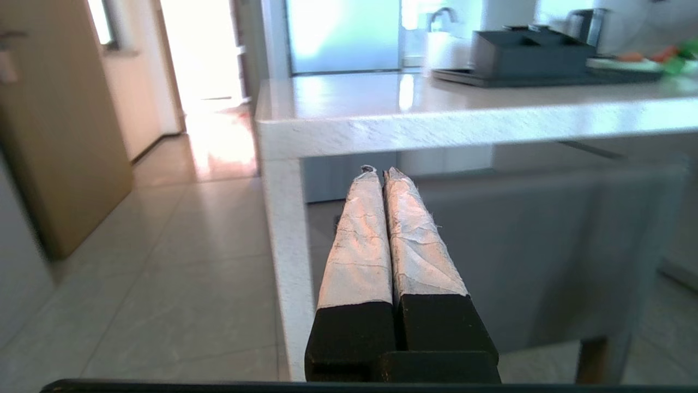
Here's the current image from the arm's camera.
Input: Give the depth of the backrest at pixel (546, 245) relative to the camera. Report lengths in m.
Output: Maybe 0.41 m.
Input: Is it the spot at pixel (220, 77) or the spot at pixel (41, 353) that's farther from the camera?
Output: Probably the spot at pixel (220, 77).
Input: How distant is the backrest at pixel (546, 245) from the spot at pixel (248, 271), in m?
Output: ~1.42 m
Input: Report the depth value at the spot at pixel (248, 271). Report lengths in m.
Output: Its depth is about 1.61 m.
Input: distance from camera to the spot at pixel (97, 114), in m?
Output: Maybe 2.17 m.
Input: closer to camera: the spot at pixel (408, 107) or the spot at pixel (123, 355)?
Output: The spot at pixel (408, 107) is in front.
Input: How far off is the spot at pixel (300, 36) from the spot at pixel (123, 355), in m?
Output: That's roughly 1.63 m.
